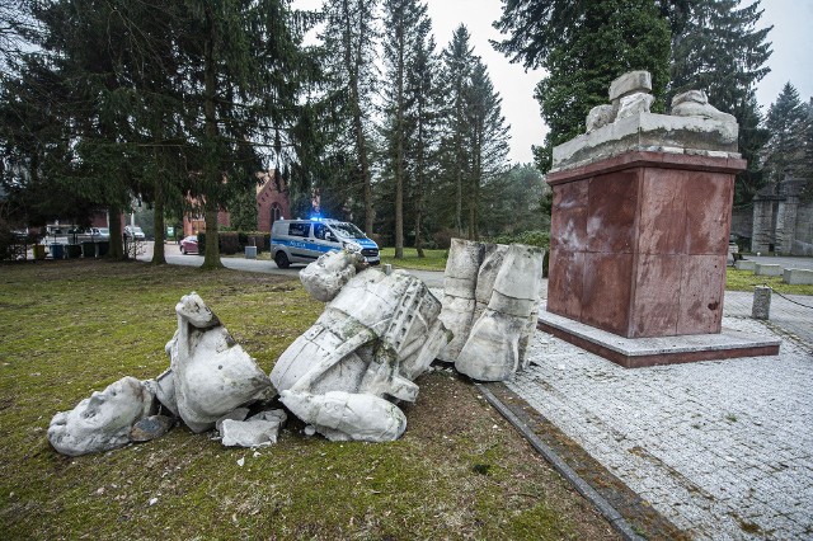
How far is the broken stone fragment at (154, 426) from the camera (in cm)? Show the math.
Edge pixels: (130, 434), (174, 421)
Actual span ≈ 32.3 cm
Span in pixels = √((174 - 130)² + (434 - 421)²) = 46 px
Focal length ≈ 390 px
Distance from the camera = focal length × actual span / span in pixels = 390 × 32.3 / 46 = 273.8 cm
